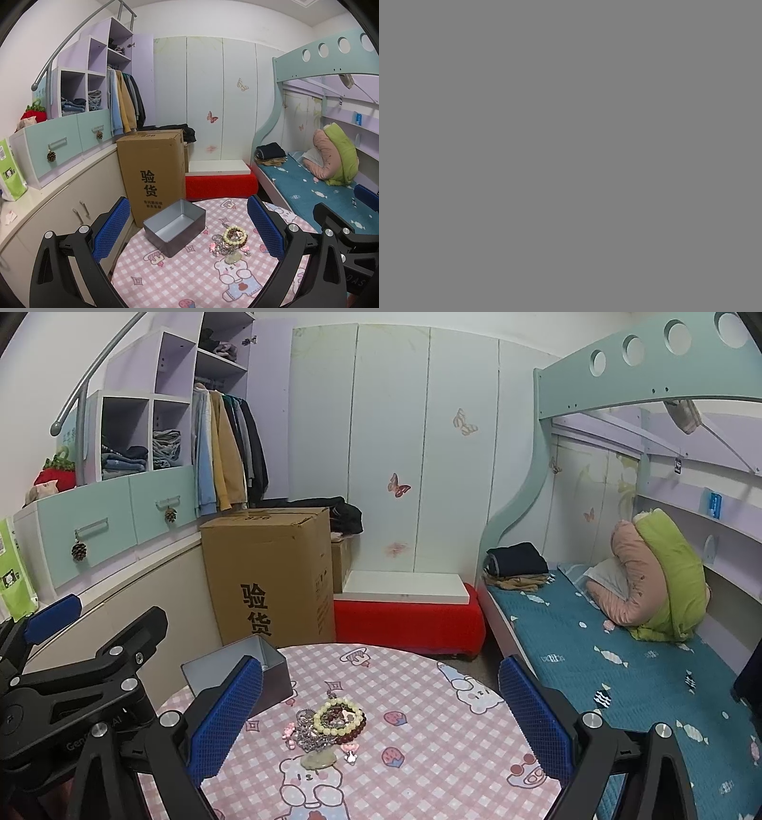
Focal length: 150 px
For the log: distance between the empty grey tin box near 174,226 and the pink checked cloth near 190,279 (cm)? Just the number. 17.7
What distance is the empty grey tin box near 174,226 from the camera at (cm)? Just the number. 39.3
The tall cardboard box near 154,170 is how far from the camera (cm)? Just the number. 99.5
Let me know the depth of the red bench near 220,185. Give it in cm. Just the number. 140.8
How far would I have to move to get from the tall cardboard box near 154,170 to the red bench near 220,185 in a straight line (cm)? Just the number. 71.8
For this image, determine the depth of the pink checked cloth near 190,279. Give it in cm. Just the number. 23.2
